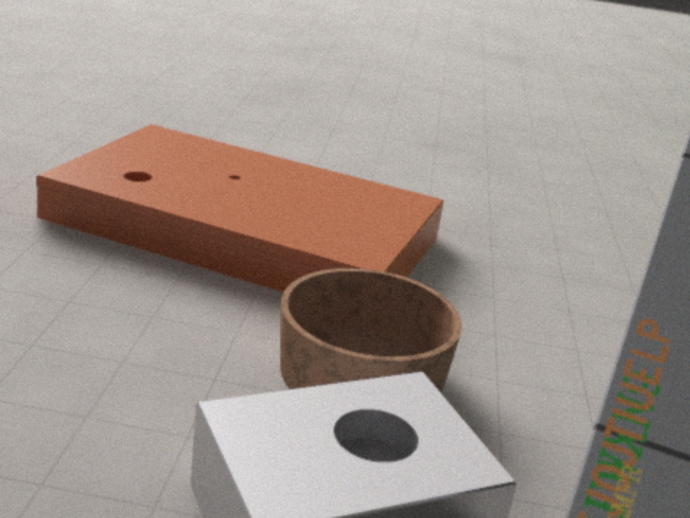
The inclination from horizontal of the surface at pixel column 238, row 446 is 0°.
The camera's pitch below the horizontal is 26°.
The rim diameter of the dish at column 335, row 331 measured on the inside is 50 mm.
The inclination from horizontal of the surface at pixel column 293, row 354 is 85°.
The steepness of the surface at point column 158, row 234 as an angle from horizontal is 90°.
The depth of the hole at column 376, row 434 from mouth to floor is 9 mm.
